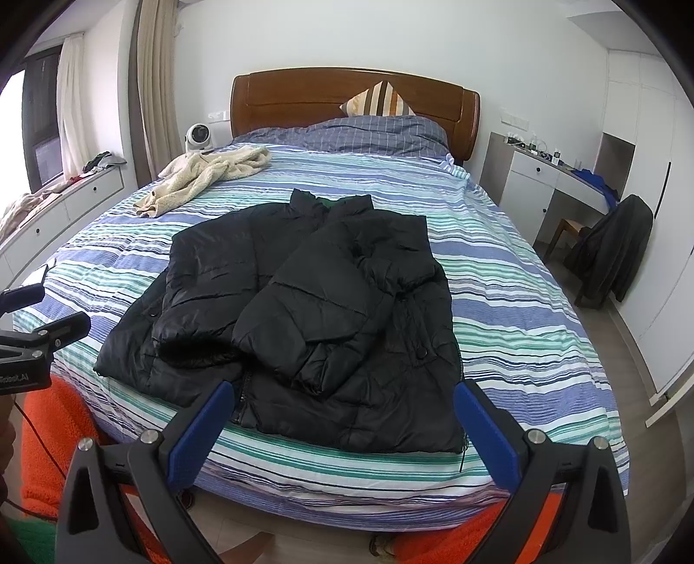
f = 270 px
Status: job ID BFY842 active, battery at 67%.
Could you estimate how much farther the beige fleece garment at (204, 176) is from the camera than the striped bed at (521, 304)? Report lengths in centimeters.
About 35.4 centimetres further away.

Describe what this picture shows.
A bedroom seen from a gripper's camera, with a black puffer jacket spread out on a bed with striped bedding, and a desk, a chair and white cabinets around it.

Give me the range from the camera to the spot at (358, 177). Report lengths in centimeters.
That's 100.3 centimetres.

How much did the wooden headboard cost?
Can't tell from the photo.

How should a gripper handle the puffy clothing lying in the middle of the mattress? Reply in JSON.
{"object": "black puffer jacket", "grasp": "pinch a fold of fabric at the edge", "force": "gentle but firm", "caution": "lift slowly and avoid snagging the zip or the bedding"}

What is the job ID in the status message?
The job ID is BFY842.

